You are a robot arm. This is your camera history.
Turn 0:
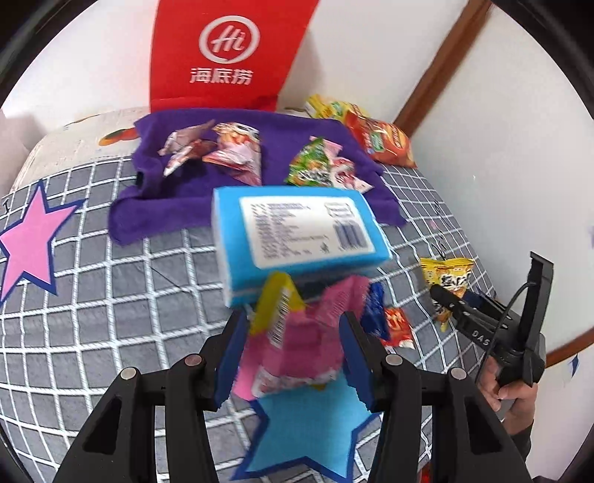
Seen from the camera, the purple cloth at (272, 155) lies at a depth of 30.9 cm.
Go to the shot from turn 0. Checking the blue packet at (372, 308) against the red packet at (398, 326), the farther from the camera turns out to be the red packet.
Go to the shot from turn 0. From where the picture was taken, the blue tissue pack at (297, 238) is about 17.8 cm away.
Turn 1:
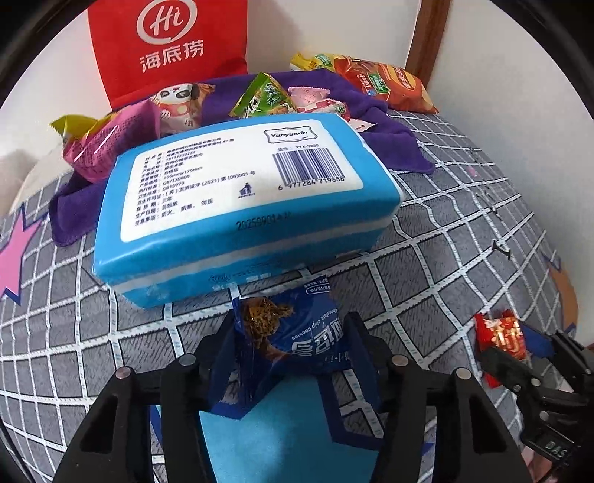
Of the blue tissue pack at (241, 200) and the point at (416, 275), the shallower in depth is the blue tissue pack at (241, 200).
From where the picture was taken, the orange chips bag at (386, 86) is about 26.0 cm away.
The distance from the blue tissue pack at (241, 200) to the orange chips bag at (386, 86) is 34.6 cm.
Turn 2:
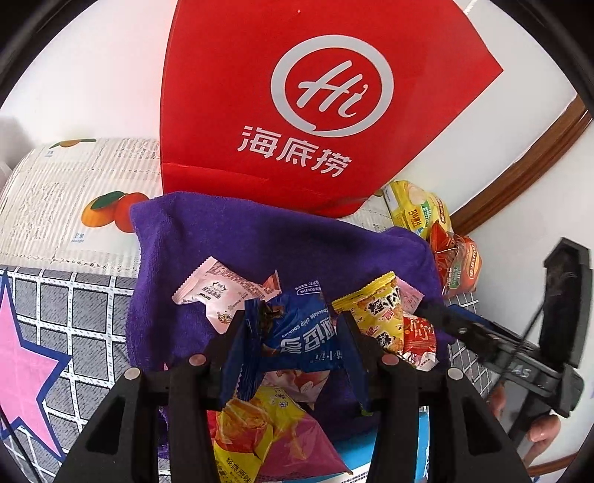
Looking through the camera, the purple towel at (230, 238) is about 19.6 cm away.
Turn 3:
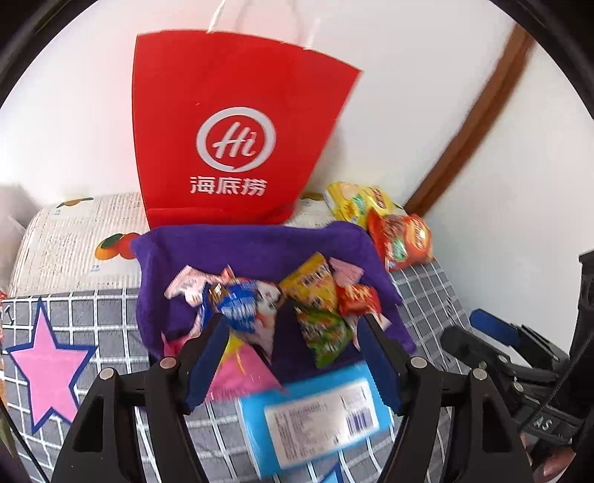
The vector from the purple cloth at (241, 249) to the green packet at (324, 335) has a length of 15.8 cm.
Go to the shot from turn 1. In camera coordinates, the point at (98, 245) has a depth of 7.2 cm.
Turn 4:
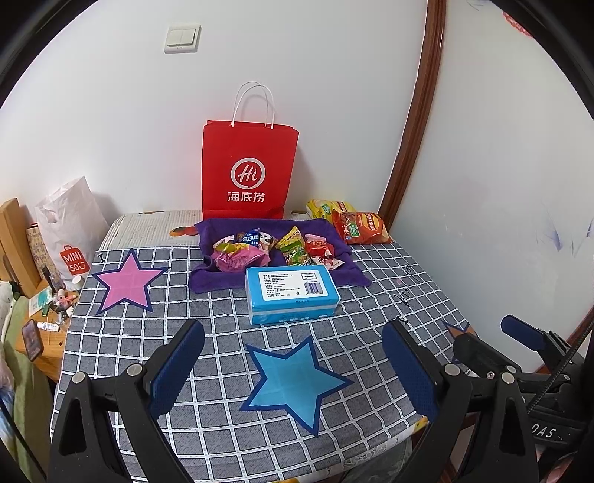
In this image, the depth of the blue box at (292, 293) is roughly 37.8 cm.
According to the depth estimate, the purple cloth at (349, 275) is 49.2 cm from the camera.
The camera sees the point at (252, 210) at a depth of 59.1 cm.
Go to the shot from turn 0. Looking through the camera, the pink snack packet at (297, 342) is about 13.3 cm away.
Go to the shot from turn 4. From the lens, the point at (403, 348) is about 9.0 cm away.
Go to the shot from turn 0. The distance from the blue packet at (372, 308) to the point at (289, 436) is 12.9 cm.
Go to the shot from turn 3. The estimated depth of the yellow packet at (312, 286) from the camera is 28.1 cm.
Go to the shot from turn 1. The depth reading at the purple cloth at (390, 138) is 17.1 cm.
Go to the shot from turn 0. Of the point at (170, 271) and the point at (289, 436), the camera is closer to the point at (289, 436).
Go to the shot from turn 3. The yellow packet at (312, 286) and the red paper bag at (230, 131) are 20.3 cm apart.
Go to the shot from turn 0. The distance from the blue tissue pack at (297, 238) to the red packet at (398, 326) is 14.0 cm.
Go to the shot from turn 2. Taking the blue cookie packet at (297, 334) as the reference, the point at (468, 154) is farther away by 20.8 cm.
